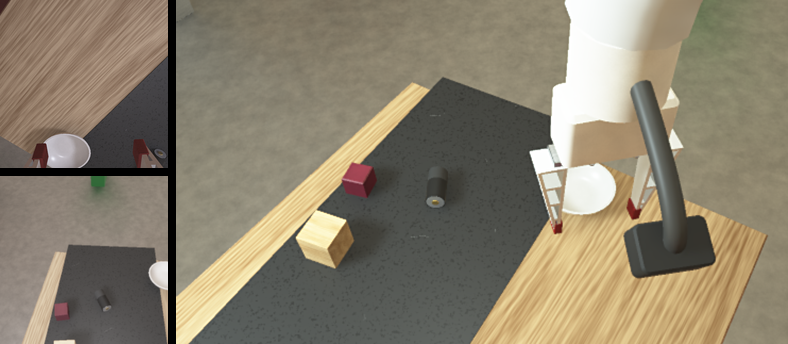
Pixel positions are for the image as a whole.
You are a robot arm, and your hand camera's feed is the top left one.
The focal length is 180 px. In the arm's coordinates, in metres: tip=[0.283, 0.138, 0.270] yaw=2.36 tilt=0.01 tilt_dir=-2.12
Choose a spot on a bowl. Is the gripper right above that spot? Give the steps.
Bowl: at (67, 151)
Going straight down, the gripper lands at: (87, 67)
Error right in the picture ≈ -0.045 m
Error up in the picture ≈ -0.172 m
Picture right, in the arm's axes = (cos(yaw), sin(yaw)) = (cos(2.36), sin(2.36)) = (-0.710, 0.704)
Picture up, in the arm's axes = (-sin(yaw), cos(yaw)) = (-0.704, -0.710)
Move = error right × picture right + error up × picture up = -0.045 × (-0.710, 0.704) + (-0.172) × (-0.704, -0.710) = (0.153, 0.090) m
Goal = tip + move = (0.283, 0.138) + (0.153, 0.090) = (0.436, 0.228) m
Distance to move = √(0.153² + 0.090²) = 0.178 m
Lined up (within 0.02 m)? 0.178 ≥ 0.02, so no
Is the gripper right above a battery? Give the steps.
Battery: at (159, 155)
Going straight down, the gripper lands at: (87, 67)
Error right in the picture ≈ 0.133 m
Error up in the picture ≈ -0.178 m
Picture right, in the arm's axes = (cos(yaw), sin(yaw)) = (cos(2.36), sin(2.36)) = (-0.710, 0.704)
Picture up, in the arm's axes = (-sin(yaw), cos(yaw)) = (-0.704, -0.710)
Move = error right × picture right + error up × picture up = 0.133 × (-0.710, 0.704) + (-0.178) × (-0.704, -0.710) = (0.031, 0.220) m
Goal = tip + move = (0.283, 0.138) + (0.031, 0.220) = (0.314, 0.358) m
Distance to move = √(0.031² + 0.220²) = 0.222 m
Lined up (within 0.02 m)? 0.222 ≥ 0.02, so no
